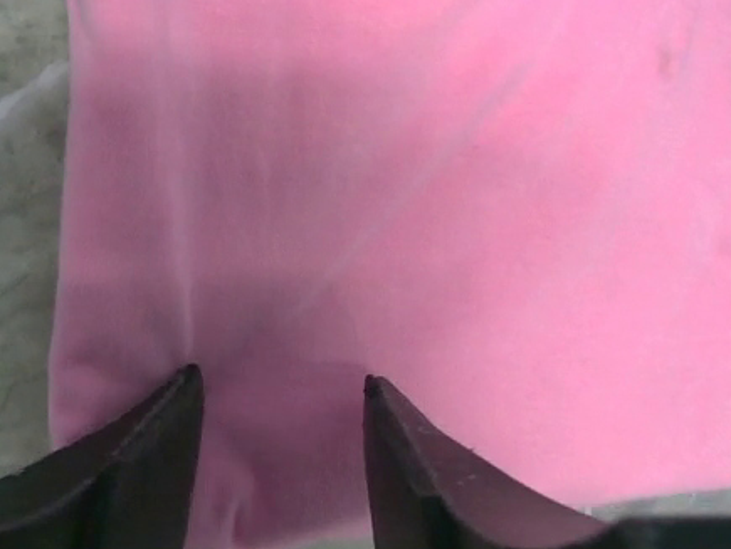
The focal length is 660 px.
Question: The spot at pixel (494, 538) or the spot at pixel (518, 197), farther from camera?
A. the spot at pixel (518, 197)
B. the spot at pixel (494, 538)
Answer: A.

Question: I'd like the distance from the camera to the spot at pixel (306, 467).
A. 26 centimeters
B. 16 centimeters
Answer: B.

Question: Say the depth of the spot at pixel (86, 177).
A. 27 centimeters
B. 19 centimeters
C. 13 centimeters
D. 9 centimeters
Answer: C.

